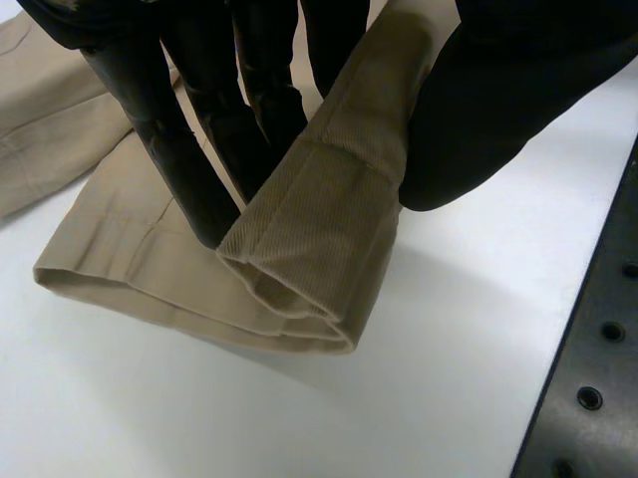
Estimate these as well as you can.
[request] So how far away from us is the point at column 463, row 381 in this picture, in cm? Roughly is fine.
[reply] The depth is 18 cm.
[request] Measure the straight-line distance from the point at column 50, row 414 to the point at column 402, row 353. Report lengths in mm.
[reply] It comes to 193 mm.
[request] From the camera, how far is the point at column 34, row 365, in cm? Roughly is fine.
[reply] I'd estimate 23 cm.
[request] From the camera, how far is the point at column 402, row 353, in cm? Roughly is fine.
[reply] The camera is 19 cm from the point at column 402, row 353.
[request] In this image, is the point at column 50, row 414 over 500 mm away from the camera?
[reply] no
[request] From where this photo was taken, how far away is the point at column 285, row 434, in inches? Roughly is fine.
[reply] 7 in from the camera.
